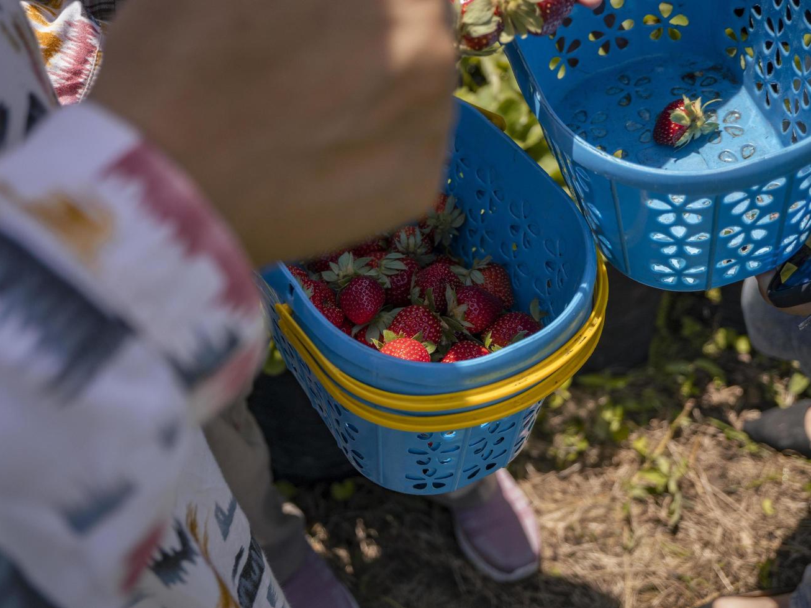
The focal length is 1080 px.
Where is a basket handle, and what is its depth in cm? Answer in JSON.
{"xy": [464, 399], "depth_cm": 64.2}
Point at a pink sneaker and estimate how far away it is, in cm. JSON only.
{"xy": [500, 533], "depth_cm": 95.1}
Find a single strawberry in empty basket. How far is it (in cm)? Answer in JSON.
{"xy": [682, 122], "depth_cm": 78.4}
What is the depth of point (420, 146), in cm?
42.1
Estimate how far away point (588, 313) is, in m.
0.682
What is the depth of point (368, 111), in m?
0.412
